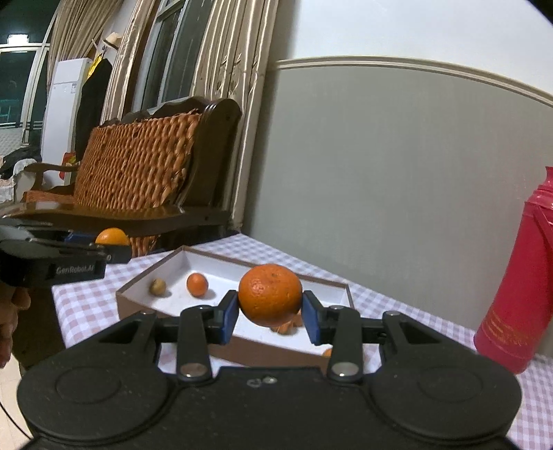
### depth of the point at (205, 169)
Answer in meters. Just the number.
0.708

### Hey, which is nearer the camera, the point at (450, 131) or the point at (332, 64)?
point at (450, 131)

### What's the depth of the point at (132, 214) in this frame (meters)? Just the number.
0.547

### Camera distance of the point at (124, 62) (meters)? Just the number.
1.423

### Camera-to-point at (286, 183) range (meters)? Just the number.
0.723

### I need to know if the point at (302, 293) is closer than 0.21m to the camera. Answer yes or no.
Yes

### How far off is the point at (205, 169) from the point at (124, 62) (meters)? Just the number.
1.642

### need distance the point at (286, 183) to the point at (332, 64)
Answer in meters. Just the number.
0.371

